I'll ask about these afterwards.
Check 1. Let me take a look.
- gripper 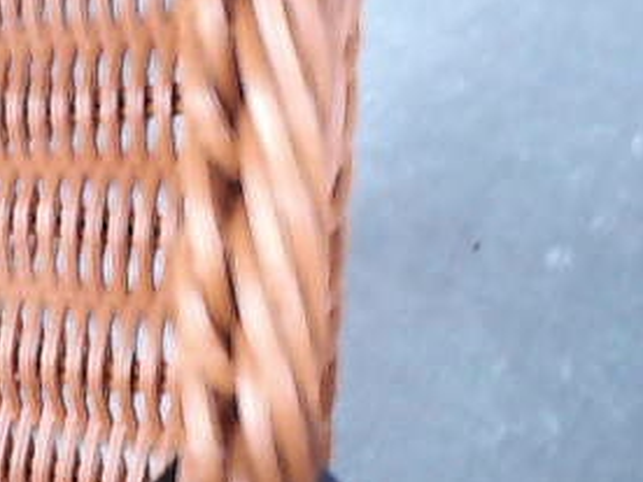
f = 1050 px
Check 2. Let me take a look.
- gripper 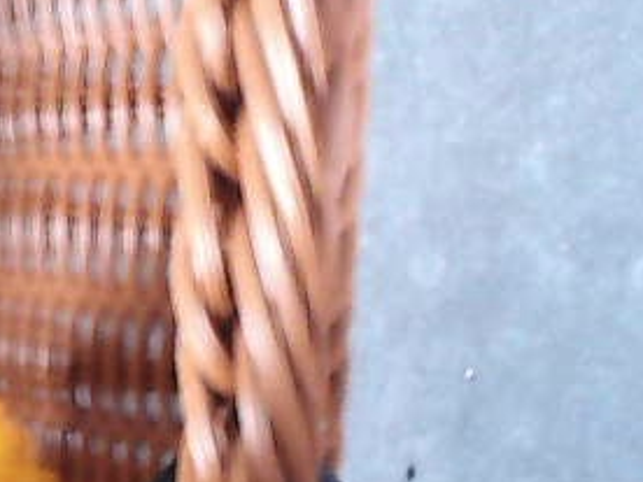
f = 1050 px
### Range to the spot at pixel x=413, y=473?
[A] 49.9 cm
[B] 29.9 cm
B

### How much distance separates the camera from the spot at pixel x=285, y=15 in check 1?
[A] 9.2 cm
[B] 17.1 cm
A

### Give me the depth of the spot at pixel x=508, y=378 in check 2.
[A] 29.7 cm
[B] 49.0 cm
A

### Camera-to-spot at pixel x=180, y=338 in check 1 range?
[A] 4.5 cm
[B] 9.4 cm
B

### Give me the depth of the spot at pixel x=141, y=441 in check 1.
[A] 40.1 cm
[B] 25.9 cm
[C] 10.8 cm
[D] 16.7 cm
D

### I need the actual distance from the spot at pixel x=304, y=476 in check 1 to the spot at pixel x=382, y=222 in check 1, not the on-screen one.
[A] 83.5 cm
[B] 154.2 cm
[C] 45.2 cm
C

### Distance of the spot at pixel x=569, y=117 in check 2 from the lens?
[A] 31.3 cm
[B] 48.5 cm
A

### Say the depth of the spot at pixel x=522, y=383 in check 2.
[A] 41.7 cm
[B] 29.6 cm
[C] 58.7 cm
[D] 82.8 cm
B

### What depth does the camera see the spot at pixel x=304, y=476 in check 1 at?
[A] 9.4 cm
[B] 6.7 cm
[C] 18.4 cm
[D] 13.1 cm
A

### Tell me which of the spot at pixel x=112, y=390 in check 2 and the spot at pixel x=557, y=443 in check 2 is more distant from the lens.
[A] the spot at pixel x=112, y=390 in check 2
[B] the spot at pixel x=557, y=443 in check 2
B

